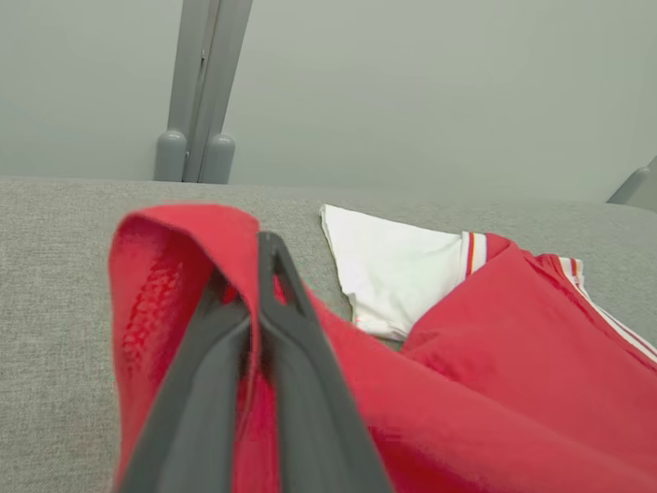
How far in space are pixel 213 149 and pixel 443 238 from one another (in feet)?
1.224

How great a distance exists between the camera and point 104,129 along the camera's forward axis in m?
0.541

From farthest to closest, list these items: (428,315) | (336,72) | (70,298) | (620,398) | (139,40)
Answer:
(336,72), (139,40), (620,398), (428,315), (70,298)

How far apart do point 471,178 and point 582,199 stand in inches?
13.28

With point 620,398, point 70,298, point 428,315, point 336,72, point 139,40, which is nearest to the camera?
point 70,298

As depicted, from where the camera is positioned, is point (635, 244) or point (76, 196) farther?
point (635, 244)

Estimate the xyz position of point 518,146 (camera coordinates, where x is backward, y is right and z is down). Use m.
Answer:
(-0.879, 0.331, -0.179)

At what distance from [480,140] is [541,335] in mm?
585

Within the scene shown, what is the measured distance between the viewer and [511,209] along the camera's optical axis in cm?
47.3

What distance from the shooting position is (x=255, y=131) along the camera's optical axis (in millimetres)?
635

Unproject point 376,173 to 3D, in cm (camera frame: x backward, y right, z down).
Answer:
(-78.9, 7.7, -12.3)

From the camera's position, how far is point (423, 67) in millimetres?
669

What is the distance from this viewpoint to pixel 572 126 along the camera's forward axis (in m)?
0.893

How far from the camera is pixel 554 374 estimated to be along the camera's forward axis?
0.927 feet

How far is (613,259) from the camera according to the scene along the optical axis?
1.456 feet

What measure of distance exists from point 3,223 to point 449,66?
2.058 feet

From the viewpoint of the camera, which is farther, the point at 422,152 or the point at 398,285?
the point at 422,152

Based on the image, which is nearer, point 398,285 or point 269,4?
point 398,285

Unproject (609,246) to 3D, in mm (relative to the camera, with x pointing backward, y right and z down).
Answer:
(-465, 250, -2)

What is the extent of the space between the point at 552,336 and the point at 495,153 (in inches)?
24.38

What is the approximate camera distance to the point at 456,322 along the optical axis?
0.271 meters

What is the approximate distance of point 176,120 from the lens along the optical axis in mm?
576

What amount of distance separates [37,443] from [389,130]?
659 mm
